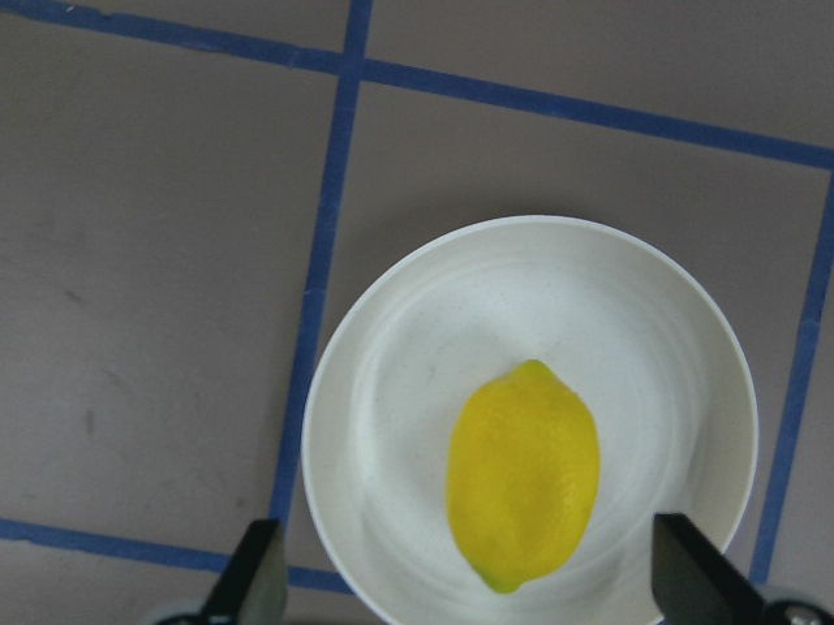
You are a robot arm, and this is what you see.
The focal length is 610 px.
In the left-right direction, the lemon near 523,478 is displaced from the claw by 3cm to the right.
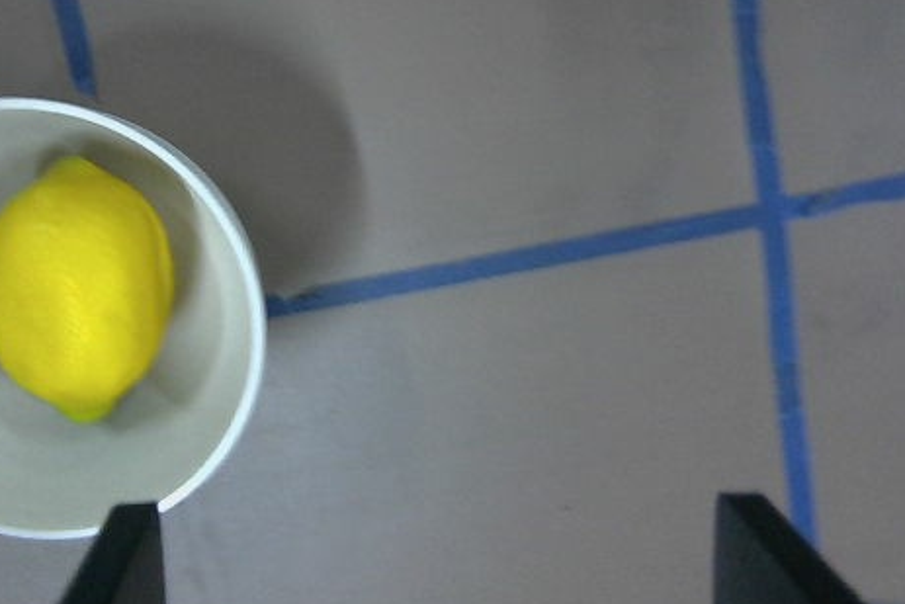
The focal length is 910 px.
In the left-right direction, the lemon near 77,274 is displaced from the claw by 11cm to the left.
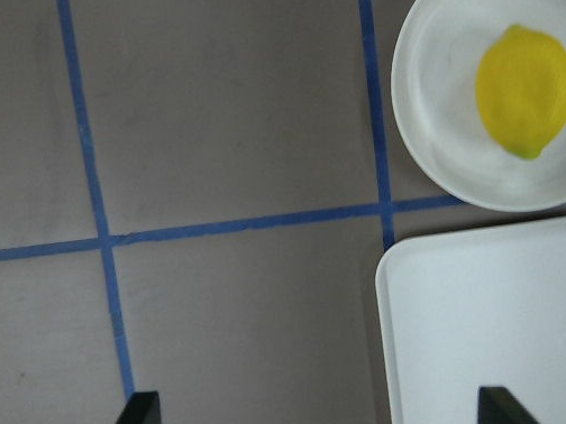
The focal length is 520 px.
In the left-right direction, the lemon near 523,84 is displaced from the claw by 15cm to the right.
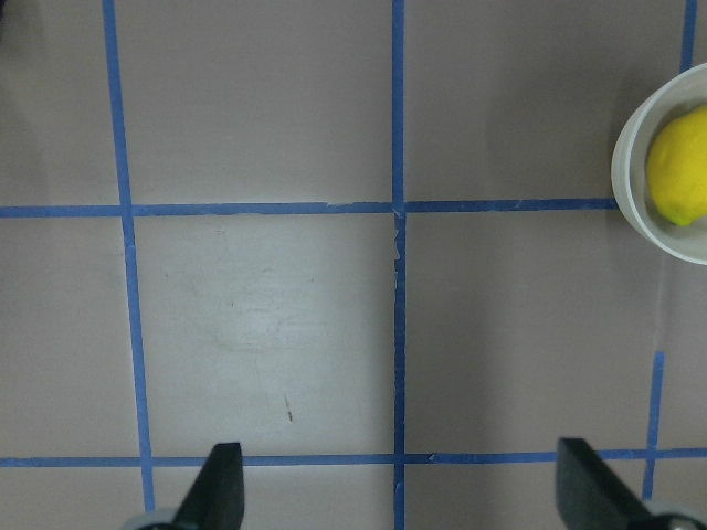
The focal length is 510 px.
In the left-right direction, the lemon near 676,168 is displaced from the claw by 24cm to the right.
